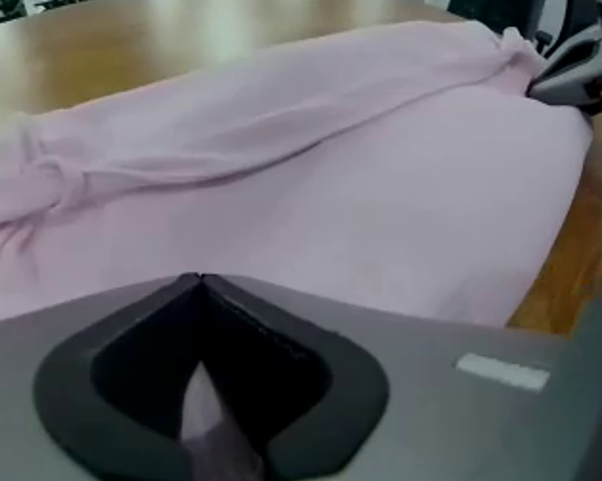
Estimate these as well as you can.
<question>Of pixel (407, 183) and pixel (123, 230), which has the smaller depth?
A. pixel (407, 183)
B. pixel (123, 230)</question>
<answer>B. pixel (123, 230)</answer>
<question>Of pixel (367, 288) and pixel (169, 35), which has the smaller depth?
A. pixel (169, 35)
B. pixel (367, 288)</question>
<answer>B. pixel (367, 288)</answer>
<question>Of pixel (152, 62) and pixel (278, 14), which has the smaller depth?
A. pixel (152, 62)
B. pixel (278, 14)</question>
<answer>A. pixel (152, 62)</answer>
